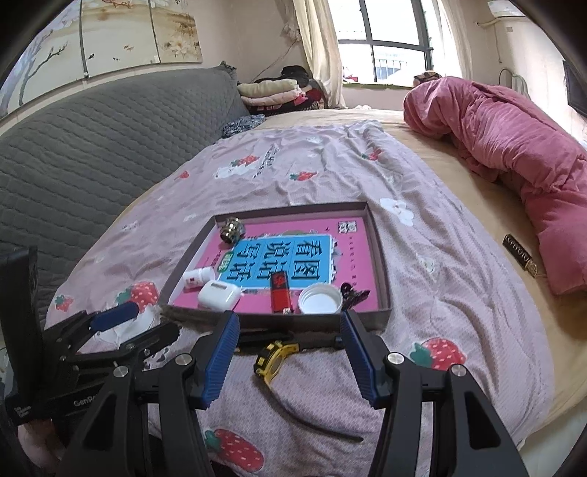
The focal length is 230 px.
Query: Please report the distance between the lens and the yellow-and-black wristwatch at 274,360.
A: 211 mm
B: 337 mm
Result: A
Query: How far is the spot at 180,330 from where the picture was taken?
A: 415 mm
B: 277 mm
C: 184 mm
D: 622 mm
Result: B
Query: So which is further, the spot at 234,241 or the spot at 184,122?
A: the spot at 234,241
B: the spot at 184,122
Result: B
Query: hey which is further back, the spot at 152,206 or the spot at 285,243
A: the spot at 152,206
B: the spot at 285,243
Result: A
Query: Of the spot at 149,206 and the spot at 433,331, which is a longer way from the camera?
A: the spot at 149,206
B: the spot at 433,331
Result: A
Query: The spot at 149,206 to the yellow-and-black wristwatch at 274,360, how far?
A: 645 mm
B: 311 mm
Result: A
